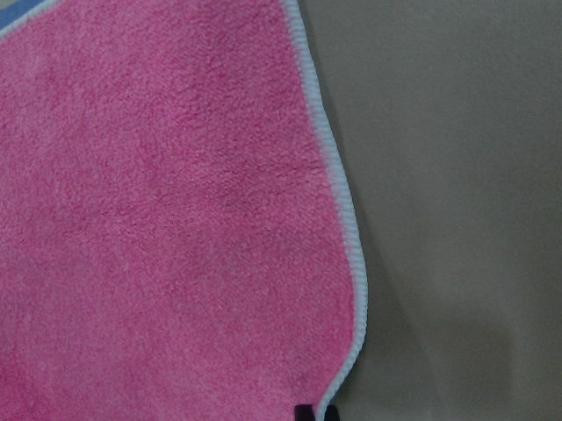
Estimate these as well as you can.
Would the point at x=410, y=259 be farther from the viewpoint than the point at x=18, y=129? No.
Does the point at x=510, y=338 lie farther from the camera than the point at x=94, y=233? No.
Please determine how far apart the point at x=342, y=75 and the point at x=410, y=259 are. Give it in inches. Approximately 2.9 inches.
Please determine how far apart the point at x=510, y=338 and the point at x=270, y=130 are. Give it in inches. Approximately 4.6 inches.
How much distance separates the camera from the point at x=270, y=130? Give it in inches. Approximately 6.6 inches.
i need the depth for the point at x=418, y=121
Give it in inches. Approximately 5.8 inches.
